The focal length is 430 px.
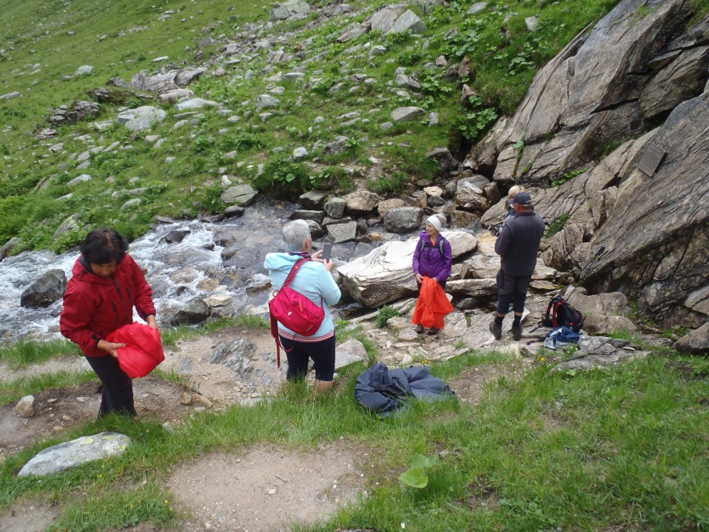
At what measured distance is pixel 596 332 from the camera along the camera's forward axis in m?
7.40

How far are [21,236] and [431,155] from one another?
14476mm

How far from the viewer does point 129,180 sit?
54.4 feet

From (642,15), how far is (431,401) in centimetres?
1176

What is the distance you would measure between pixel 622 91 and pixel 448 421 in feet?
34.6

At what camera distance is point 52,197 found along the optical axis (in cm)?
1672

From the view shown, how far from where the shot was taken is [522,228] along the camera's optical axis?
7.18 m

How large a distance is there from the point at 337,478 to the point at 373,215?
10.8m

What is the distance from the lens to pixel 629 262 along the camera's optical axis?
312 inches

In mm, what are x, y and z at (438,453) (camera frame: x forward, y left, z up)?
(4649, -901, -2012)

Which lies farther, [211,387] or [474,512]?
[211,387]

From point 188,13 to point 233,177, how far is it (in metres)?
33.5

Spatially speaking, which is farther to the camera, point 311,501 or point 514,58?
point 514,58

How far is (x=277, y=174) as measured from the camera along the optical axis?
15750 millimetres

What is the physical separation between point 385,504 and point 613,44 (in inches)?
515

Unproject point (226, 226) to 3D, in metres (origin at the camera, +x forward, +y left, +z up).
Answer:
(14.97, 4.41, 1.37)

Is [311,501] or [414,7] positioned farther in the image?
[414,7]

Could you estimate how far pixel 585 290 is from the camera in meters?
8.71

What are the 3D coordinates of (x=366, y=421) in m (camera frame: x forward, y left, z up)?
(5.40, -0.15, -1.93)

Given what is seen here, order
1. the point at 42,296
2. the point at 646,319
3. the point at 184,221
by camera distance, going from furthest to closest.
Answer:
the point at 184,221 → the point at 42,296 → the point at 646,319

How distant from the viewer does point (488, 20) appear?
17.4 m

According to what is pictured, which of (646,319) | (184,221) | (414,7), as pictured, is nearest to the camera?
(646,319)

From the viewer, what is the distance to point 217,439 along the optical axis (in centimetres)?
504
